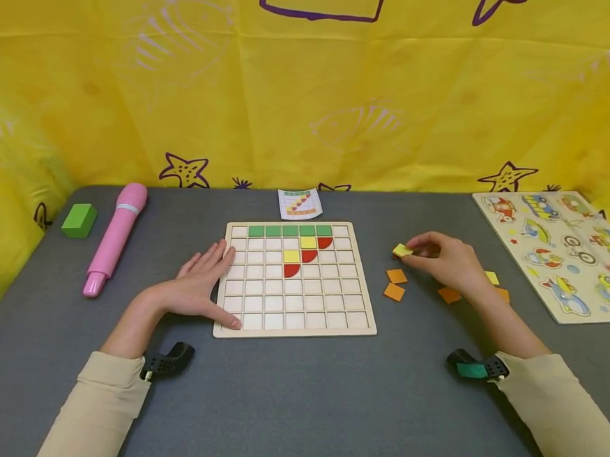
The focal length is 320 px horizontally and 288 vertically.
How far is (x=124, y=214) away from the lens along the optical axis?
1.735 feet

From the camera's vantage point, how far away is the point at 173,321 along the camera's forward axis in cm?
44.1

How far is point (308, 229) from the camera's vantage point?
57.6cm

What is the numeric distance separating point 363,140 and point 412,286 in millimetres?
279

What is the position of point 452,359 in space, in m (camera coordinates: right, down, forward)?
(0.184, 0.184, 0.424)

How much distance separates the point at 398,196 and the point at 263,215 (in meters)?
0.28

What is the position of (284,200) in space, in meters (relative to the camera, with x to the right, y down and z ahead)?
(-0.040, -0.060, 0.624)

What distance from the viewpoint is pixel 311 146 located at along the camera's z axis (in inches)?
22.02

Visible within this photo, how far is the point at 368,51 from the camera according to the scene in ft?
1.41

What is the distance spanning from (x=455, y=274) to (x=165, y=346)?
398mm

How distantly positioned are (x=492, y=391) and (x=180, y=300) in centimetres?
40.9

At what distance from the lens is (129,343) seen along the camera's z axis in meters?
0.36

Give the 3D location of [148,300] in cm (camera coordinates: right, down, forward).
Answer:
(-19.0, 9.7, 38.5)

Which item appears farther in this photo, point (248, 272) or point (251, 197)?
point (251, 197)

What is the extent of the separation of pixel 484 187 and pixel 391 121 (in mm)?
280

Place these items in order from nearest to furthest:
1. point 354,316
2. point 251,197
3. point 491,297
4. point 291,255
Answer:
1. point 491,297
2. point 354,316
3. point 291,255
4. point 251,197

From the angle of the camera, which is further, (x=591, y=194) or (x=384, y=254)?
(x=591, y=194)

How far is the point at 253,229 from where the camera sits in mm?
565

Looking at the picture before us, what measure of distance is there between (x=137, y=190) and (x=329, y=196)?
1.179 ft

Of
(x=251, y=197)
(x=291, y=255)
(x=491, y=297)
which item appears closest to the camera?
(x=491, y=297)

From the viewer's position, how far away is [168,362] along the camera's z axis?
377 millimetres

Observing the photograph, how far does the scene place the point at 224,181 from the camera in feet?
2.07

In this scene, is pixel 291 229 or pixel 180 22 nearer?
pixel 180 22
